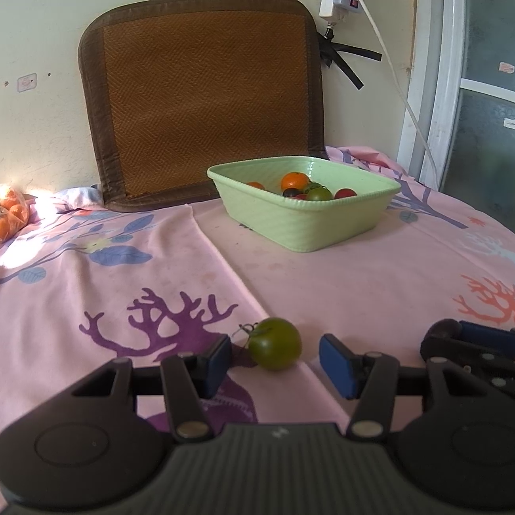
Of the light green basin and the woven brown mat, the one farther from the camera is the woven brown mat.
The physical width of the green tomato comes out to 0.027 metres.
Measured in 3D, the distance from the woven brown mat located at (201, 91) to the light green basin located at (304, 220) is 0.285 metres.
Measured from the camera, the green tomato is 0.140 metres away.
